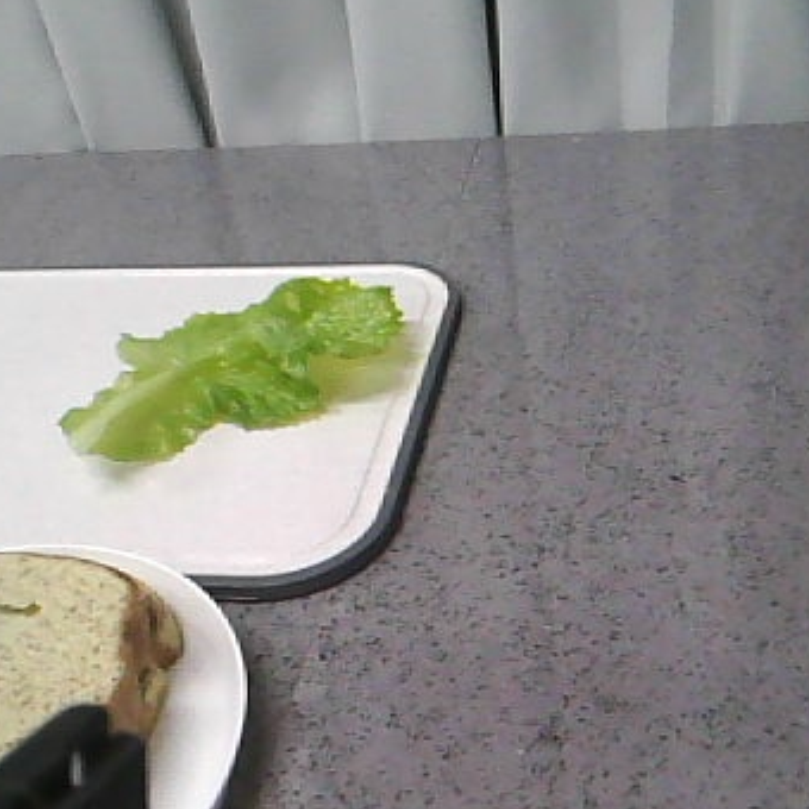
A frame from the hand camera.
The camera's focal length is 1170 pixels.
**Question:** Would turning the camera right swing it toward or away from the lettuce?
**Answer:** away from

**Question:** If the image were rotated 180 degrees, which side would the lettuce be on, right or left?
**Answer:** right

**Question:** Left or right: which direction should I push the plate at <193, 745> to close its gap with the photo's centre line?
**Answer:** right

